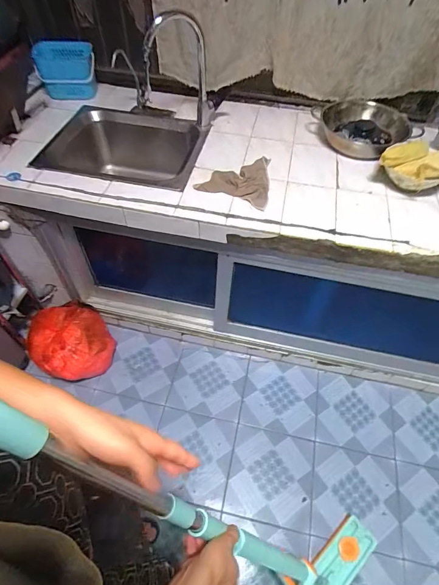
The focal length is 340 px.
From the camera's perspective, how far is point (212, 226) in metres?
0.94

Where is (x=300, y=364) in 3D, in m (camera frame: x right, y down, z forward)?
(0.339, 0.303, 1.427)

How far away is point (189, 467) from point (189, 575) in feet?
0.51

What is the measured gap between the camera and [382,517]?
1127 millimetres

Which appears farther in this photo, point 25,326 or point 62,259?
point 25,326

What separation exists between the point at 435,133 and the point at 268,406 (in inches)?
45.16

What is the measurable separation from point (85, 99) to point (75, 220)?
20.45 inches

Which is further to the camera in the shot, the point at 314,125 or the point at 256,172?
the point at 314,125

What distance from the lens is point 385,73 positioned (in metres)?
1.14

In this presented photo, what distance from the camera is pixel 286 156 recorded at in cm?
109.1

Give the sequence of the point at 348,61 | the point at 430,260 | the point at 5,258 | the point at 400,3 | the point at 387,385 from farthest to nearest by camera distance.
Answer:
the point at 387,385
the point at 5,258
the point at 348,61
the point at 400,3
the point at 430,260

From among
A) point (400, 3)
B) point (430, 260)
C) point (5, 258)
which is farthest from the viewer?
point (5, 258)

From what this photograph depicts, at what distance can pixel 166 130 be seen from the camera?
3.990 feet

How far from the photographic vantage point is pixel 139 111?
119.9 centimetres

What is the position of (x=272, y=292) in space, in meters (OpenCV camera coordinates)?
(0.180, -0.001, 1.164)

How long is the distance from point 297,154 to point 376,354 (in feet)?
2.62

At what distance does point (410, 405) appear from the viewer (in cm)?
134.3

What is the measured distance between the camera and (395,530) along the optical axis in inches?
43.55

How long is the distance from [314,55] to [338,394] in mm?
1235

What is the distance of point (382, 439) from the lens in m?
1.28

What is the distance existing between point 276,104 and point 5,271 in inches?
46.05

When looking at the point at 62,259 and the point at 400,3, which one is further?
the point at 62,259

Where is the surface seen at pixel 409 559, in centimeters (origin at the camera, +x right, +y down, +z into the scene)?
(59.7, 83.7, 106.5)
